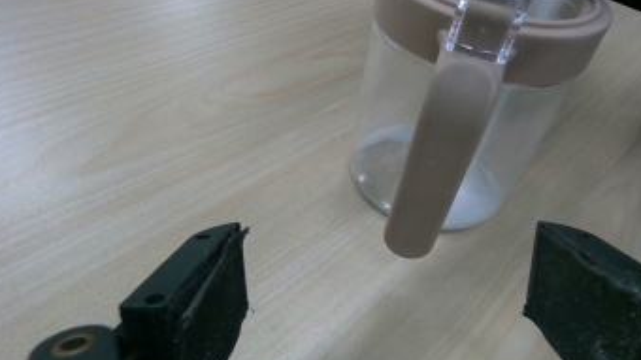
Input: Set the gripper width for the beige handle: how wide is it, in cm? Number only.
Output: 1.7
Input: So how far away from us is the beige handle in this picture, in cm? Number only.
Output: 10.5
